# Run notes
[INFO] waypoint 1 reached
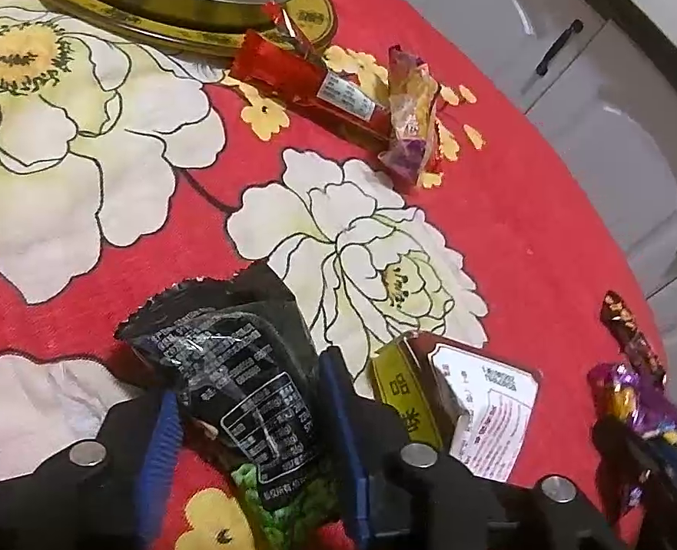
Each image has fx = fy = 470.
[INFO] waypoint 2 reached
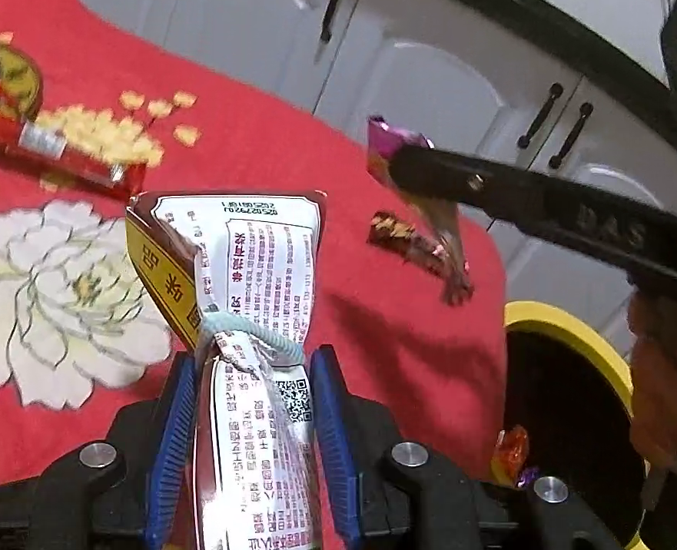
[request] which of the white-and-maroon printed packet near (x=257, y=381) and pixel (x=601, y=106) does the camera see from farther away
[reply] Pixel (x=601, y=106)
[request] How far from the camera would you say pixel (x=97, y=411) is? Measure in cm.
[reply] Roughly 15.5 cm
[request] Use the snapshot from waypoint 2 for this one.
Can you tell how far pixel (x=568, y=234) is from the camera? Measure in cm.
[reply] Roughly 12.3 cm
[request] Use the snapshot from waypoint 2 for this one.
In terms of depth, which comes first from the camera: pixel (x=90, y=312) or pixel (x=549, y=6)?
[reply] Pixel (x=90, y=312)
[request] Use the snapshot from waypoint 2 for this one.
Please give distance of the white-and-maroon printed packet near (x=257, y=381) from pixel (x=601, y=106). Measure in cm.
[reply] Roughly 76.5 cm
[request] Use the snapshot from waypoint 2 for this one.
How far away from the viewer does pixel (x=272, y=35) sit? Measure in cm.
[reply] Roughly 82.0 cm
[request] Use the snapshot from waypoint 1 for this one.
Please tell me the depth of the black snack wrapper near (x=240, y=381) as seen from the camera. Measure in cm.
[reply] Roughly 10.5 cm
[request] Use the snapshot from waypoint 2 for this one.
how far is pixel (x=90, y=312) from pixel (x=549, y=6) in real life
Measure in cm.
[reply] Roughly 129.9 cm
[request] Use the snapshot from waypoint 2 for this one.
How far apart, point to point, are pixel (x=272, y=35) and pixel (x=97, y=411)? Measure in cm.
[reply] Roughly 83.9 cm
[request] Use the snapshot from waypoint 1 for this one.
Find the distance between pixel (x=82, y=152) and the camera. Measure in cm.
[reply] Roughly 12.6 cm
